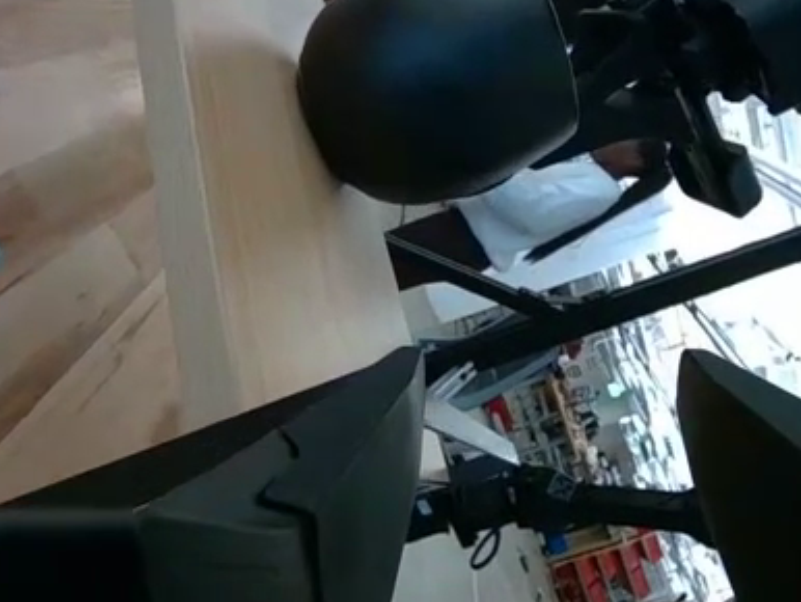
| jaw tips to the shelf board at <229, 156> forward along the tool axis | 85 millimetres |
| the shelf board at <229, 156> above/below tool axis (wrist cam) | 21 millimetres up |
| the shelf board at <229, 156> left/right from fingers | 85 millimetres to the left |
